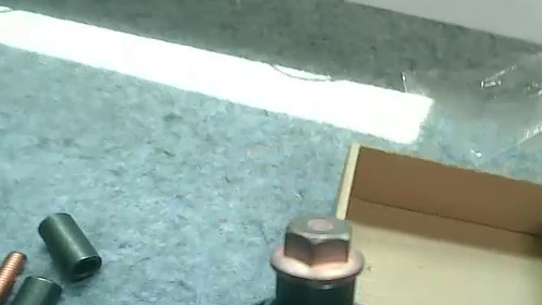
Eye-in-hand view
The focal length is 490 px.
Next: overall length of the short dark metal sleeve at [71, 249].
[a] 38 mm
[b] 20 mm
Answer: [a] 38 mm
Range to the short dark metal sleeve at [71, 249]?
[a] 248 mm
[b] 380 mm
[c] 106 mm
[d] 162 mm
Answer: [a] 248 mm
